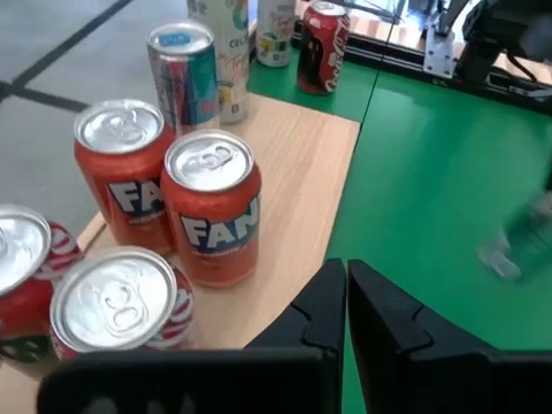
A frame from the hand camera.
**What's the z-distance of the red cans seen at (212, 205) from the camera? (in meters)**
Looks like 0.229m.

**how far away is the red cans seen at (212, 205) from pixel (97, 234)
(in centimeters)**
It's about 18.3cm.

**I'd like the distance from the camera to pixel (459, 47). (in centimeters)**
Its depth is about 69.1cm.

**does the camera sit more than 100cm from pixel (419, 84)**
No.

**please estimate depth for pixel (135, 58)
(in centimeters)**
It's about 189.2cm away.

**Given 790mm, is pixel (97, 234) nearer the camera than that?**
Yes.

